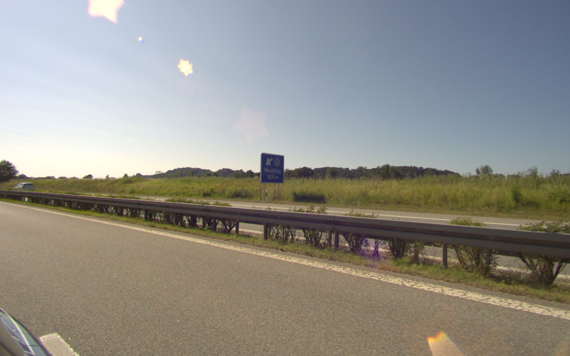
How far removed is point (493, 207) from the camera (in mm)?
19056

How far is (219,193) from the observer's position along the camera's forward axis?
33525 mm

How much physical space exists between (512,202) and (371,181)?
12586mm

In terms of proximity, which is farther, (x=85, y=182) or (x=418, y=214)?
(x=85, y=182)

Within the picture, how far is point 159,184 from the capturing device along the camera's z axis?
46357 mm

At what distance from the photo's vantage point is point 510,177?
22.8 m

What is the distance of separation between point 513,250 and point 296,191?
2518 cm

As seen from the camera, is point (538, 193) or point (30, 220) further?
point (538, 193)

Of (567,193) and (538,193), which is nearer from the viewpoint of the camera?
(567,193)

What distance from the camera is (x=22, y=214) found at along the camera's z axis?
46.8 feet

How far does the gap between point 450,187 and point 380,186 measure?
6.21 meters

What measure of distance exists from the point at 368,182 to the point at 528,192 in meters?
13.1

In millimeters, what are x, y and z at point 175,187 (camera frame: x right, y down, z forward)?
(-14516, 1218, 41454)

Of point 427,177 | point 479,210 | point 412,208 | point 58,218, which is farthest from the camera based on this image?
point 427,177

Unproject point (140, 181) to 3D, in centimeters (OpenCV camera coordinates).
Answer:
(-2497, 60, 5418)

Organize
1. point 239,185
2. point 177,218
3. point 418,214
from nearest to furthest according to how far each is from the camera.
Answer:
point 177,218
point 418,214
point 239,185

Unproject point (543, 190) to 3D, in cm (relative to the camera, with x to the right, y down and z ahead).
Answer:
(1548, 72, 1970)

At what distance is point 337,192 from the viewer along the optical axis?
27.0m

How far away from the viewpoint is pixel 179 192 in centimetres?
3879

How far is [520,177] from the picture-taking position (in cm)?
2251

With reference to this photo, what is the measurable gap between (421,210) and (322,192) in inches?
406

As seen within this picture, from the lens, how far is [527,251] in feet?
14.2

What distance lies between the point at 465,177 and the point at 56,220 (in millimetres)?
27278
